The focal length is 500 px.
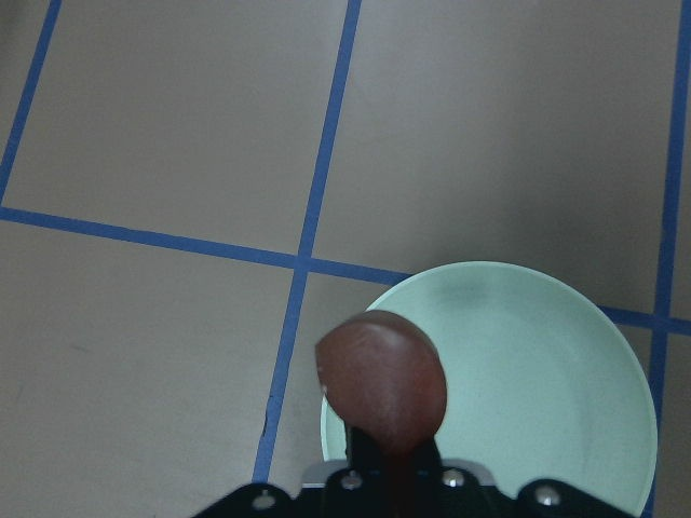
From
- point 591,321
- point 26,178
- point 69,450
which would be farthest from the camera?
point 26,178

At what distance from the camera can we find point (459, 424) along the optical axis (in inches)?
12.69

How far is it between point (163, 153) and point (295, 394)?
0.201 m

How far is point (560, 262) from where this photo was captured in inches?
13.29

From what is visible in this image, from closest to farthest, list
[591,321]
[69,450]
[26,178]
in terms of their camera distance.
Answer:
1. [591,321]
2. [69,450]
3. [26,178]

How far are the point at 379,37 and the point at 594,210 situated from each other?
0.654ft

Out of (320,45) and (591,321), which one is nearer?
(591,321)

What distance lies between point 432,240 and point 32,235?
0.292 metres

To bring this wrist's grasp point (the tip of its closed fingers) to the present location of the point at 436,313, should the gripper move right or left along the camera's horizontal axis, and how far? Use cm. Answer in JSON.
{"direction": "right", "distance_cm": 4.6}

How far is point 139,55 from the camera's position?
386 mm

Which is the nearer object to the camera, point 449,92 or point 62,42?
point 449,92

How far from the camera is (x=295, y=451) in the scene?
0.330 metres

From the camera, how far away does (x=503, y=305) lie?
0.326m

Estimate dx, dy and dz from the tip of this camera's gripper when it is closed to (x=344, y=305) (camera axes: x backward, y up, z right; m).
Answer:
(-0.183, 0.026, -0.015)

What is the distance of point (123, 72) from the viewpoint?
0.385 meters

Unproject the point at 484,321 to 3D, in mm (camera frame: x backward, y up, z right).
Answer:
(-330, -42, 89)

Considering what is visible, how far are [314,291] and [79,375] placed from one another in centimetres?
17.5

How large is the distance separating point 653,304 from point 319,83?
0.914ft

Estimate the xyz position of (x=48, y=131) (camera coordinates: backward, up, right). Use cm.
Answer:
(-38.1, 9.7, -23.1)

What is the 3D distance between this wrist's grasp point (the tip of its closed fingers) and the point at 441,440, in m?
0.178

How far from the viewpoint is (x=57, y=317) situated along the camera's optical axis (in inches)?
14.05

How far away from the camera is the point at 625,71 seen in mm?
355

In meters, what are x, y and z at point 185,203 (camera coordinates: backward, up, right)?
(-0.364, 0.040, -0.120)

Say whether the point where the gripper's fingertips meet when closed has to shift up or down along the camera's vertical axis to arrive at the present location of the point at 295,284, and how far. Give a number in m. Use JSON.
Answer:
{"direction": "up", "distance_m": 0.040}

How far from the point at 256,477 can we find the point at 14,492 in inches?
6.65

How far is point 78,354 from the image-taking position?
35.1cm

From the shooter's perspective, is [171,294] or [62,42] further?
[62,42]
